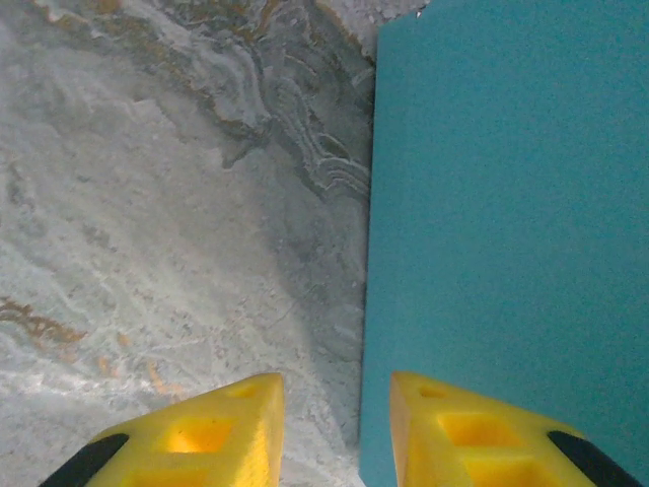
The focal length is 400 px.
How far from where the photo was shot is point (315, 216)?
15.1cm

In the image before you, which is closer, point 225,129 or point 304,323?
point 225,129

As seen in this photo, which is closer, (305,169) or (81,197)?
(81,197)

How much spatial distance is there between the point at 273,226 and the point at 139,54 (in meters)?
0.066

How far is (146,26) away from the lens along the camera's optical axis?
0.355 ft

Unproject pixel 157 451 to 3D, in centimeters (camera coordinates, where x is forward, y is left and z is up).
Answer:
(5.9, 2.6, -3.1)

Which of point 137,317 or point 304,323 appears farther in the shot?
point 304,323

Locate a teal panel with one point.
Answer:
(507,203)

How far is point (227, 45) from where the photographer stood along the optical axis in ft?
0.396

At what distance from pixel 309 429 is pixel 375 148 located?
0.400ft

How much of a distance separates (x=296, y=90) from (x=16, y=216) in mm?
90

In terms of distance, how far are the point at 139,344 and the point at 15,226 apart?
48 mm

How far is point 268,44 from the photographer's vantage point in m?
0.128

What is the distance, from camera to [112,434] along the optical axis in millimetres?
64

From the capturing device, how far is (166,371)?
0.431ft

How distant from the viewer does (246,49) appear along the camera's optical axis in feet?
0.408

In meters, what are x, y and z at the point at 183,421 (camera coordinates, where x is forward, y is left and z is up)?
(0.070, 0.026, -0.031)

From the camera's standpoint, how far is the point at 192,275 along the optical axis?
0.130 m
